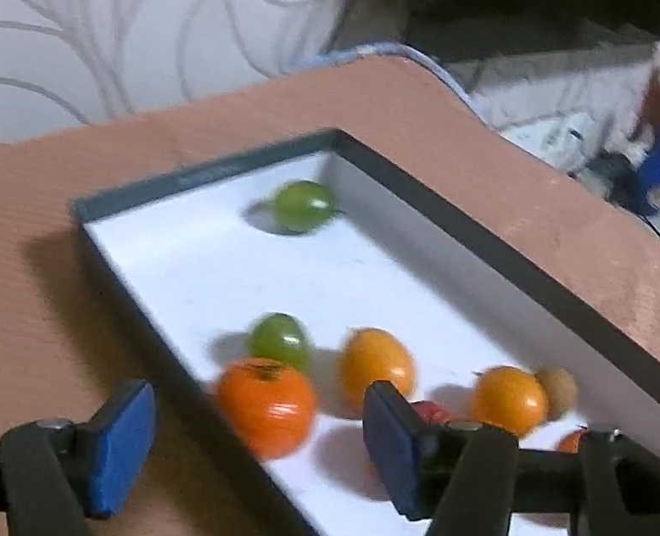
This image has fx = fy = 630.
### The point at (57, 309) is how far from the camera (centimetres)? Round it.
Depth: 29cm.

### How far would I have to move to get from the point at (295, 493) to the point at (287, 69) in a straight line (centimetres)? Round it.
I get 52cm.

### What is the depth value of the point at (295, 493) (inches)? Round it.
About 9in.

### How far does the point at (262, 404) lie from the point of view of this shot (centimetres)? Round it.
Its depth is about 22cm.

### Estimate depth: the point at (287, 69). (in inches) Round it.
About 26in from the camera.

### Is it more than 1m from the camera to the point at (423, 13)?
nope

